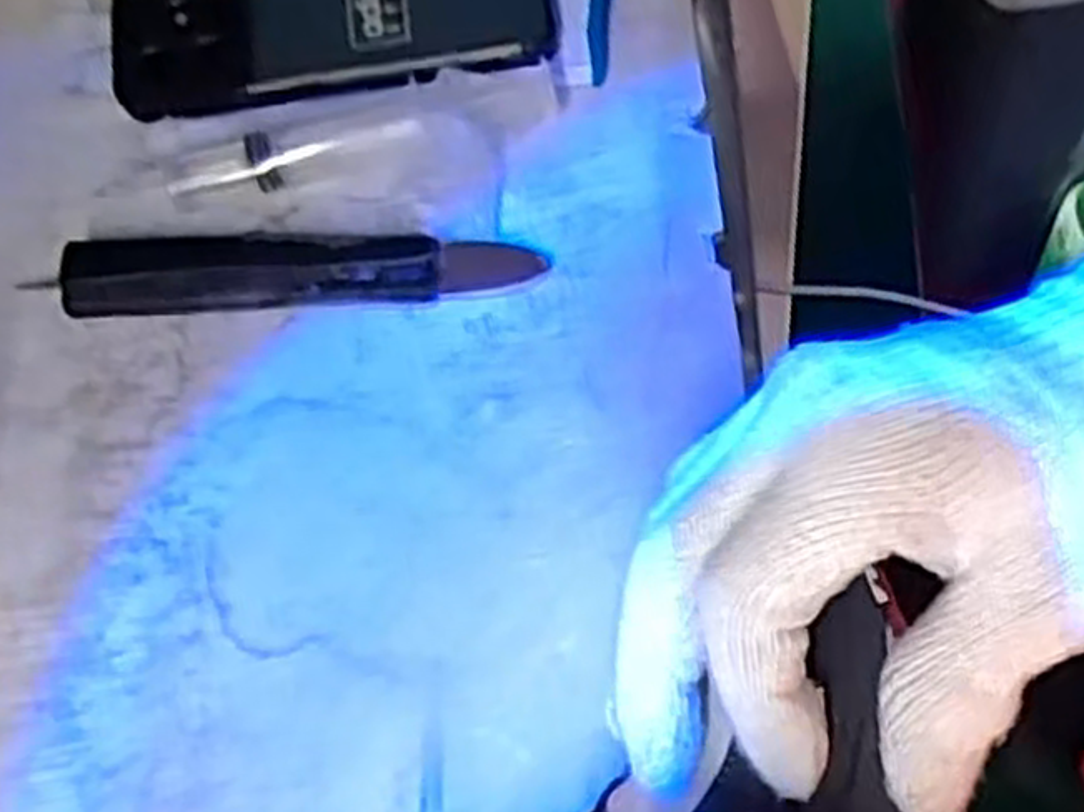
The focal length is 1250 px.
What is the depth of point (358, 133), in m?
0.438
